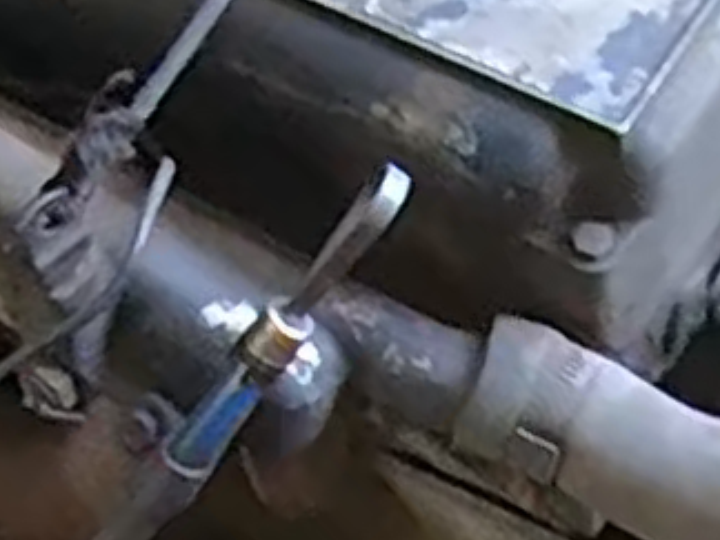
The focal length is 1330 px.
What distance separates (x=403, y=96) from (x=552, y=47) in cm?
4.2

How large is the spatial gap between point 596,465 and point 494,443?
29 mm

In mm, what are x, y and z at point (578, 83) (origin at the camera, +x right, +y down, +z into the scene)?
(57, -49, 345)

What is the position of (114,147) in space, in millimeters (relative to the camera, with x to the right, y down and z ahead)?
(-62, -31, 334)

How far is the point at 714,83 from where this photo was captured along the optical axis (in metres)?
0.35

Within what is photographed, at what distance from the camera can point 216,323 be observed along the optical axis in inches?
14.76

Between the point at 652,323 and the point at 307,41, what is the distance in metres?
0.13

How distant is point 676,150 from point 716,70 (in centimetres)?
2.4

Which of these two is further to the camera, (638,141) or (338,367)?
(338,367)

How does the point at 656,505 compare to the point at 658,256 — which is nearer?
the point at 656,505

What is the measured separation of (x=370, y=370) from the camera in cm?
37.3

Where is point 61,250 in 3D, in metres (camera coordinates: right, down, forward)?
(-0.079, -0.005, 0.350)

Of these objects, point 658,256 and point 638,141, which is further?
point 658,256

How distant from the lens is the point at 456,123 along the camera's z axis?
1.159 feet

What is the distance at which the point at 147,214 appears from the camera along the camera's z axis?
36.9cm

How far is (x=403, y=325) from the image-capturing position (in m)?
0.37

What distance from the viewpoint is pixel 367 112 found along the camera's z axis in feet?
1.19

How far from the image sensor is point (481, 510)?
19.19 inches

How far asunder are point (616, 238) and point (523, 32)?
61mm

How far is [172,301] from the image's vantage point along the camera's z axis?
1.255 ft

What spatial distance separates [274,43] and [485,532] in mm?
206
